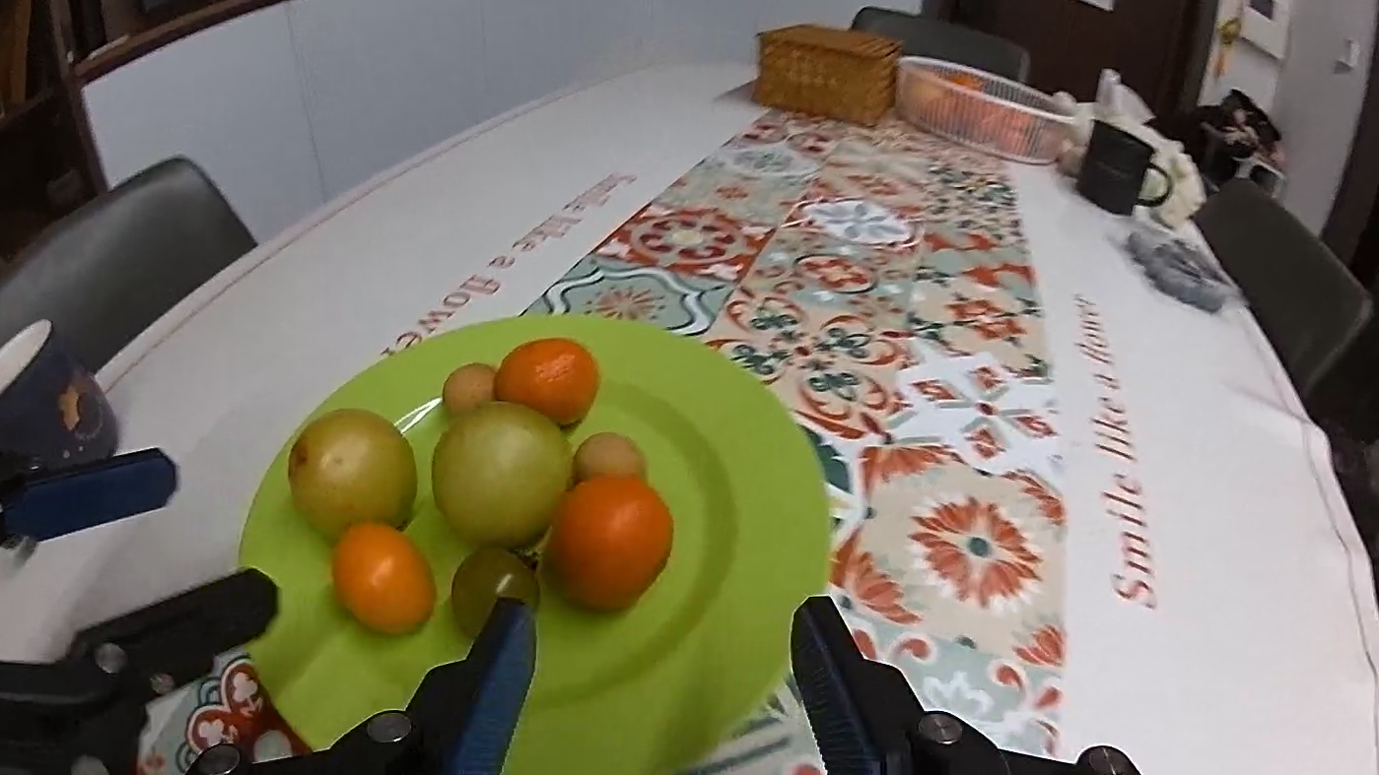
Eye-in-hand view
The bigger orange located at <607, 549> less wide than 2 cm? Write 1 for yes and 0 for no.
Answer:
0
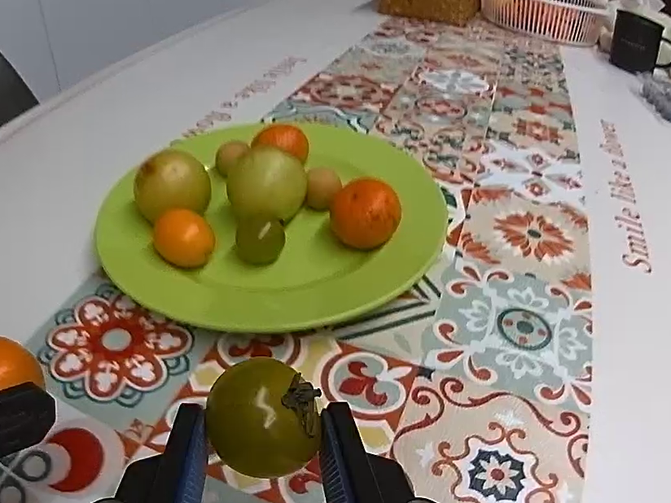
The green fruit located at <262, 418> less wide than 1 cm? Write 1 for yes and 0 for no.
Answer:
0
